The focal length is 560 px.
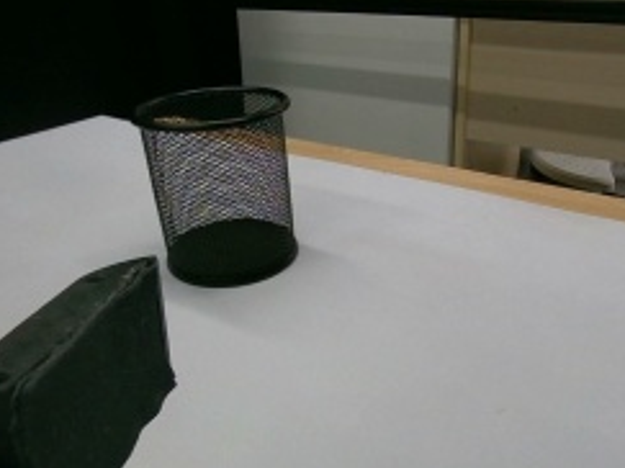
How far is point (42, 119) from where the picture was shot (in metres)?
1.198

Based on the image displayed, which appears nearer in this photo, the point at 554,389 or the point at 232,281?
the point at 554,389

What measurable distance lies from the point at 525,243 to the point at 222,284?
0.645ft

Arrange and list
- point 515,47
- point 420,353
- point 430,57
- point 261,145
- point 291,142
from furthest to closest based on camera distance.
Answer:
point 430,57
point 515,47
point 291,142
point 261,145
point 420,353

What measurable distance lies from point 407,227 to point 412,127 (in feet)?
4.166

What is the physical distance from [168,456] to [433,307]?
5.98 inches

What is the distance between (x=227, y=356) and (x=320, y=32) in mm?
1530

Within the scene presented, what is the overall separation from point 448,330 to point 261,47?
1.674m

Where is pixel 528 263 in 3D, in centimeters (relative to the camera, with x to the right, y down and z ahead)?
(13.3, 1.8, 33.4)

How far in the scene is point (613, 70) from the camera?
4.118ft

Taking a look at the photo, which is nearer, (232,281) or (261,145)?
(261,145)

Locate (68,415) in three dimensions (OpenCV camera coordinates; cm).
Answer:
(-2.8, 2.1, 6.8)

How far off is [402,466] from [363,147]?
1.572 metres

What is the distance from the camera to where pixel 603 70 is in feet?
4.161

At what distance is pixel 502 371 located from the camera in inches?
9.79

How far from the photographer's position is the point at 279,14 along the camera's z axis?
171.2 cm

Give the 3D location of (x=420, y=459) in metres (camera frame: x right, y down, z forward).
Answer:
(0.041, 0.086, 0.209)

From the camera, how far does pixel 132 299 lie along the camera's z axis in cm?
8.3

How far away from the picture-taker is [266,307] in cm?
31.2

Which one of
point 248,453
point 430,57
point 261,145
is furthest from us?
point 430,57

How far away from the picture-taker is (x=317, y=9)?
1.324 meters

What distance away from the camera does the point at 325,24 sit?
163.9 cm

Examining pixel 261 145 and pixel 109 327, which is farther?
pixel 261 145
